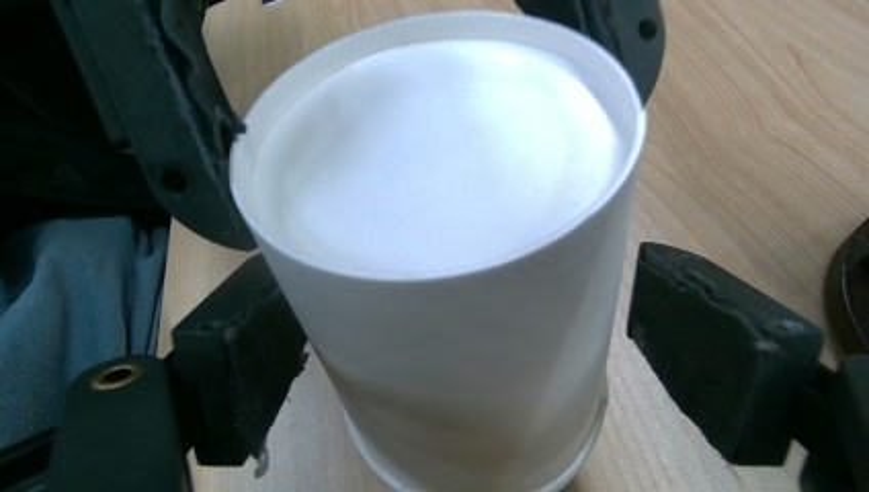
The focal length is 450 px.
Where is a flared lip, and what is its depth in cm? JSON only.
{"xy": [478, 25], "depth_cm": 7.5}
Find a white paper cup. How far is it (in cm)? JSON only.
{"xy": [435, 150], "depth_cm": 6.8}
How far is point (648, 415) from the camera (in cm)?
15.3
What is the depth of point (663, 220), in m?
0.193
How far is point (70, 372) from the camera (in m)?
0.177
